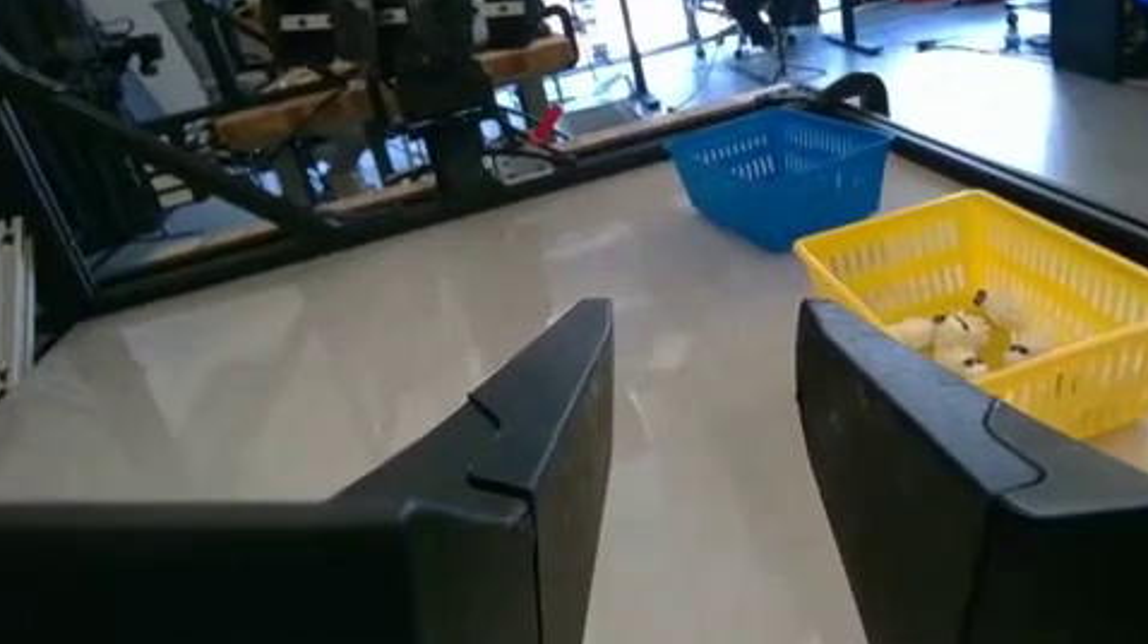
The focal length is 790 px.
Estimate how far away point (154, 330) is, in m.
0.630
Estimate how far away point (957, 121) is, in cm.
284.1
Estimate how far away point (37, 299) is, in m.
0.669
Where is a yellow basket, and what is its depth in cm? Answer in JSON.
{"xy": [901, 265], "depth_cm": 42.1}
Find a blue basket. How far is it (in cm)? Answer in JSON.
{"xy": [784, 188], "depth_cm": 51.0}
